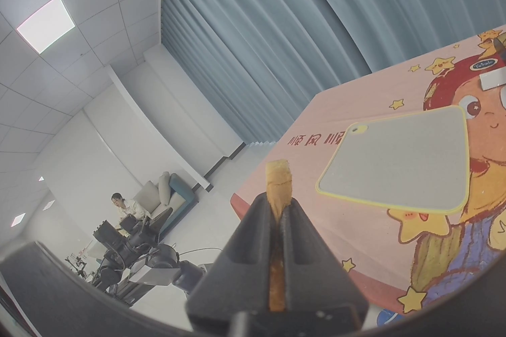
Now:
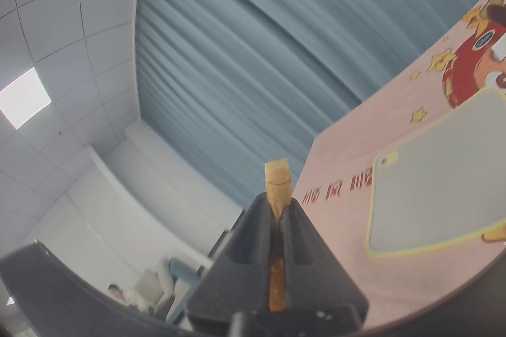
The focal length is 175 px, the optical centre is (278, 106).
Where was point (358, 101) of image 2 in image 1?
[368, 71]
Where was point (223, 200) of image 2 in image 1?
[227, 130]
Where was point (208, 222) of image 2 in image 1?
[210, 147]
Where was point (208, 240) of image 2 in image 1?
[207, 162]
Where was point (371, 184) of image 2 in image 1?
[339, 143]
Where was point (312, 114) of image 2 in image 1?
[324, 71]
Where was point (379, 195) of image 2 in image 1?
[340, 153]
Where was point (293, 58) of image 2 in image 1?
[317, 14]
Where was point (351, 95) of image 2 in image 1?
[364, 64]
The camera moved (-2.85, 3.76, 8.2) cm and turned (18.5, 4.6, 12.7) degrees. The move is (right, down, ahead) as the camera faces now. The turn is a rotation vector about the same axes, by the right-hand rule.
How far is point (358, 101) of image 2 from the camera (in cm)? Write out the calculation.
Match in image 1: (368, 71)
Lens distortion: too large to triangulate
Estimated depth ≈ 106.2 cm
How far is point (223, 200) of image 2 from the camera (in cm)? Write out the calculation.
Match in image 1: (227, 130)
Lens distortion: too large to triangulate
Estimated depth ≈ 298.2 cm
